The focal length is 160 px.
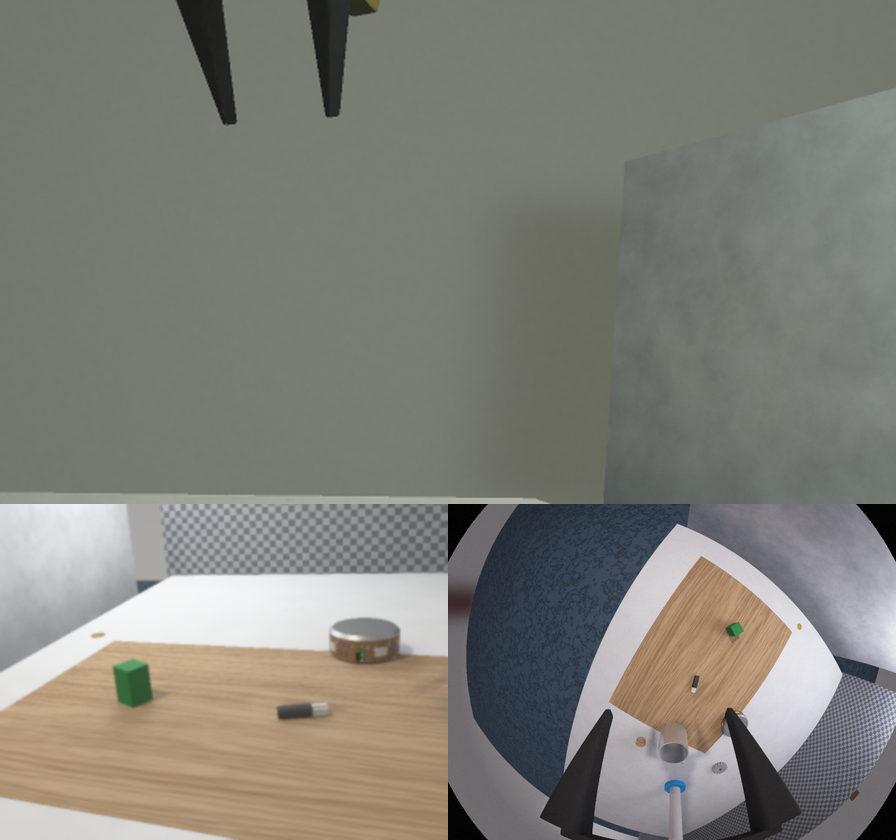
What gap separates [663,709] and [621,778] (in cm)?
40.2

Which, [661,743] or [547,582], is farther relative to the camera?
[547,582]

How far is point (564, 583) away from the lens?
1.10 m

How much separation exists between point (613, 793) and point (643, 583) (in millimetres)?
900

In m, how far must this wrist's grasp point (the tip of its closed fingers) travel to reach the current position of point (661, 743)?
0.30

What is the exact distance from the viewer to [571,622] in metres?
1.20

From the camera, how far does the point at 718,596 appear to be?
1.236 feet

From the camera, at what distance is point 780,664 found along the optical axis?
419 millimetres

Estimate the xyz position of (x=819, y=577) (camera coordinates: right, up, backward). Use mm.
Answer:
(461, 295, -261)

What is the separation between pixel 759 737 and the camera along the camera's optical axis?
482mm

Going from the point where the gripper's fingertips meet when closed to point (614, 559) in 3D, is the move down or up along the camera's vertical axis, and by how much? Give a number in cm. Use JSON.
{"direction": "up", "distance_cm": 104.6}

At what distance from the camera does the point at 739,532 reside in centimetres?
32.5

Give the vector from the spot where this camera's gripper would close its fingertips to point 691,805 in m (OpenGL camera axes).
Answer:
(0.104, -0.653, -0.462)

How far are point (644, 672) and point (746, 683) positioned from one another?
0.30 m

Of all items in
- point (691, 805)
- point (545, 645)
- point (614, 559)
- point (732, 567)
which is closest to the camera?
point (732, 567)

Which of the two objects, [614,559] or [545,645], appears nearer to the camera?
[614,559]

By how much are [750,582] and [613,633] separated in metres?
0.43

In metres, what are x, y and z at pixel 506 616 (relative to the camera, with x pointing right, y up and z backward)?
(-2.241, 0.747, -1.138)

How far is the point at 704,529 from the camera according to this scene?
15.58 inches

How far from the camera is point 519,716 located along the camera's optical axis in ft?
4.83

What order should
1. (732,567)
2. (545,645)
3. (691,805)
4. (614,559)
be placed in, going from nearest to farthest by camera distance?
(732,567)
(691,805)
(614,559)
(545,645)

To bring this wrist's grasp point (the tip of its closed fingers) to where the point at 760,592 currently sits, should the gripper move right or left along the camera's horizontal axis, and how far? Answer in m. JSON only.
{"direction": "right", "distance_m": 0.268}

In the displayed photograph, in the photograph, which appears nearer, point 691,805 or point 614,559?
point 691,805

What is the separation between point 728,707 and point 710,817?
32.32 inches

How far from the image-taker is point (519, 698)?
1.40 meters

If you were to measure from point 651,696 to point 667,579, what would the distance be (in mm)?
334

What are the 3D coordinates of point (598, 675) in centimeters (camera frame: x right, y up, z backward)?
(-21.9, -1.0, -43.0)
